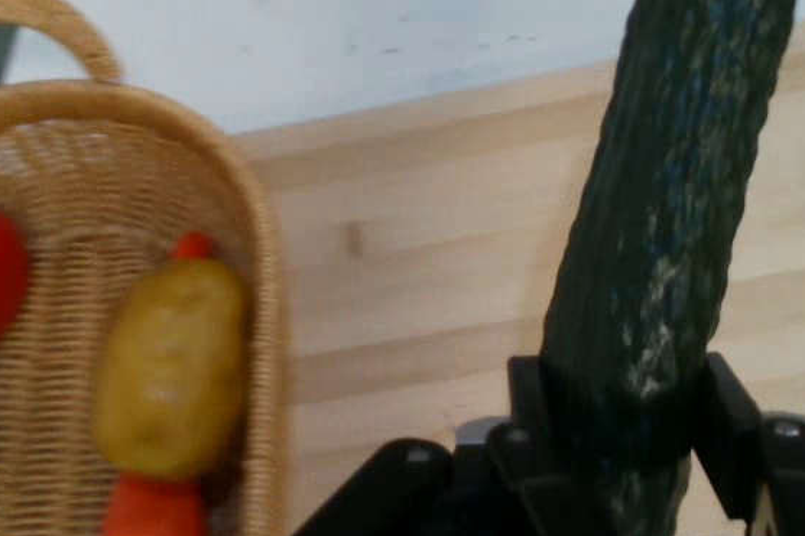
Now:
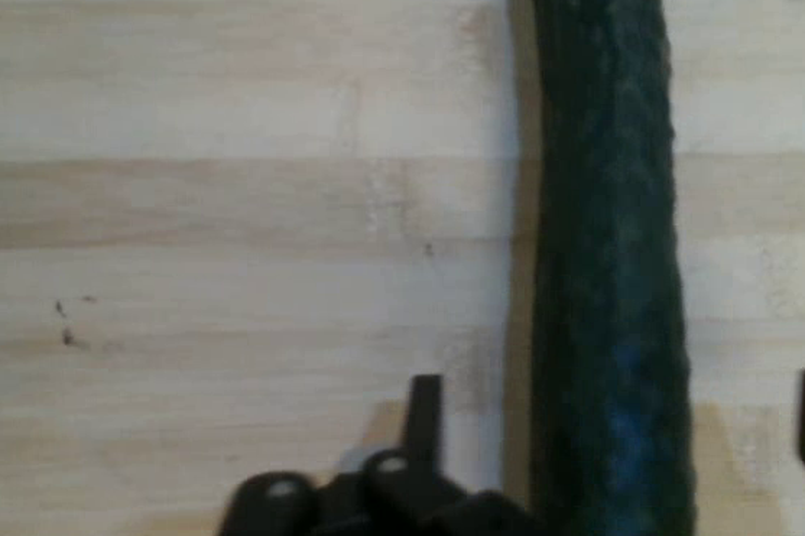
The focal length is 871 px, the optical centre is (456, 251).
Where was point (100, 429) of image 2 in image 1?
hidden
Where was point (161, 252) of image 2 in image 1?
[502, 373]
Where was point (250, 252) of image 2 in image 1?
hidden
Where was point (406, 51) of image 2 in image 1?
hidden
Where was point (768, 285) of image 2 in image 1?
out of view
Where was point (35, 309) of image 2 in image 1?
[441, 414]
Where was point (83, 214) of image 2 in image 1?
[456, 358]
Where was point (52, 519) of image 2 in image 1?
hidden
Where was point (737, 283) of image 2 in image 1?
out of view
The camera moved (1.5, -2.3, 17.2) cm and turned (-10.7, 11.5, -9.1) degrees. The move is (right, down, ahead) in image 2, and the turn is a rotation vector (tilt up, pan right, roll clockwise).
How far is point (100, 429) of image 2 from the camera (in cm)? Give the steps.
Match in image 1: hidden, so can't triangulate
Depth by eye: about 22.4 cm
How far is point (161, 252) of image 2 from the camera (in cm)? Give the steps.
Match in image 1: (502, 373)
Lens distortion: small
Corrected for the turn = (502, 373) rotated by (10.7, -11.5, 9.1) degrees = (320, 202)
Parallax in x = 320 - 161 = 159 px
Pixels from centre = 320 - 456 = -136 px
Depth = (focal length * move right - pixels from centre * move ahead) / parallax = (871 * 1.5 - (-136) * 17.2) / 159 = (1306.5 - (-2339.2)) / 159 = 3645.7 / 159 = 22.9 cm
